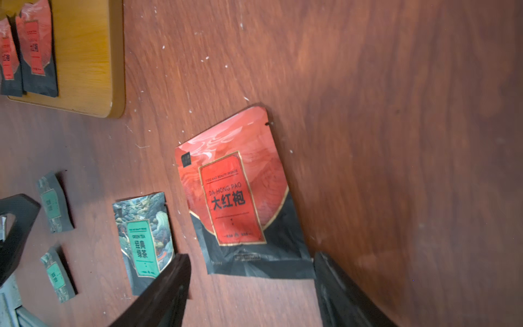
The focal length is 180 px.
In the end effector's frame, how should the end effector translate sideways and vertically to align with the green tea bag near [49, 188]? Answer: left 28.1 cm and down 5.8 cm
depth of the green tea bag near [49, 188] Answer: approx. 25.3 cm
